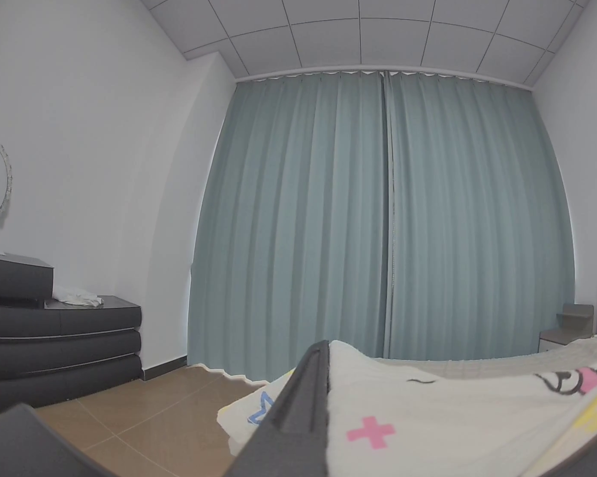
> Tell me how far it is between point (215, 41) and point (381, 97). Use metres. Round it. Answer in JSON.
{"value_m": 1.7}
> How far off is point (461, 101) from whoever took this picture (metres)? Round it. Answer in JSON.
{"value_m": 1.5}
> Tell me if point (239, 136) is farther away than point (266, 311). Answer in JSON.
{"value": true}
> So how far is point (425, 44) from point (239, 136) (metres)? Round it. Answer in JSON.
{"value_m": 2.0}
